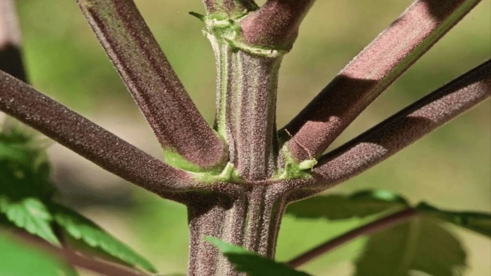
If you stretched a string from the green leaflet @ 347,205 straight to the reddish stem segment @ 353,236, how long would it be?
1.3 centimetres
